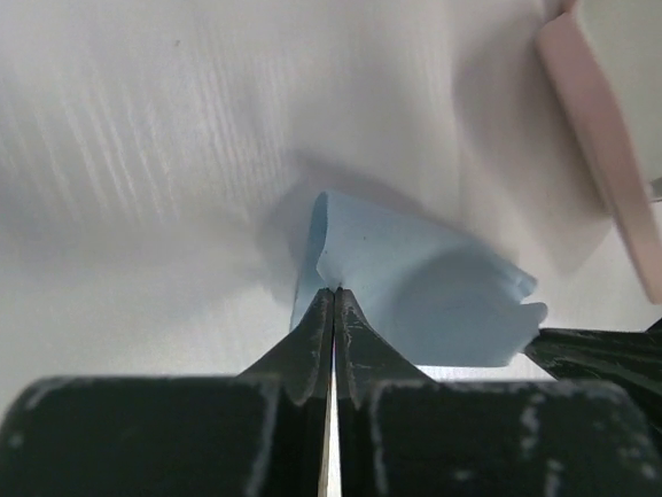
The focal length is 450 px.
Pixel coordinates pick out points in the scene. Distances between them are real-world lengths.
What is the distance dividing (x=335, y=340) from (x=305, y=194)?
7.1 centimetres

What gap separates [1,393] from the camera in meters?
0.125

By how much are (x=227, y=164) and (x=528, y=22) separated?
14.8cm

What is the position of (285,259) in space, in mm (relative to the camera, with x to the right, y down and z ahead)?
(-17, 4, 161)

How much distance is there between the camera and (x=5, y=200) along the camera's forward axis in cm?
11.2

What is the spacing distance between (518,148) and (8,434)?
0.725 ft

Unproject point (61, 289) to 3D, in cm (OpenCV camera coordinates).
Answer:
(-7.6, 1.2, 12.5)

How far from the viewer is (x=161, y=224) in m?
0.134

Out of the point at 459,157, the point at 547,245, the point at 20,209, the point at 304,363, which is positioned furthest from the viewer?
the point at 547,245

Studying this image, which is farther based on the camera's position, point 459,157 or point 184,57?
point 459,157

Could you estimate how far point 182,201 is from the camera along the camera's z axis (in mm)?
136

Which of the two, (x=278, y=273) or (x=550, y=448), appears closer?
(x=550, y=448)

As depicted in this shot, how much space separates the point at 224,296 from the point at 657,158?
278 mm

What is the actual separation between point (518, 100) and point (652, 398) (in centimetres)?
13.4

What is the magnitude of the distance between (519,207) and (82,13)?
0.200m

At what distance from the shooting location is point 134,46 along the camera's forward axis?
0.117 meters

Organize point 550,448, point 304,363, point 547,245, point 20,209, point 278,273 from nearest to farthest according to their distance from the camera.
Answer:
1. point 550,448
2. point 304,363
3. point 20,209
4. point 278,273
5. point 547,245

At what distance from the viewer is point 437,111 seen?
17.8 centimetres

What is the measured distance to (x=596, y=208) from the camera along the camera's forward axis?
0.267m

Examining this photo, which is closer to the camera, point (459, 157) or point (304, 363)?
point (304, 363)

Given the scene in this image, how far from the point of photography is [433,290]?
0.650 ft

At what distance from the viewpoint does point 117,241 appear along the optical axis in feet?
0.424

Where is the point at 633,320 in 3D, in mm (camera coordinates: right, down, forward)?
(243, 58, 351)
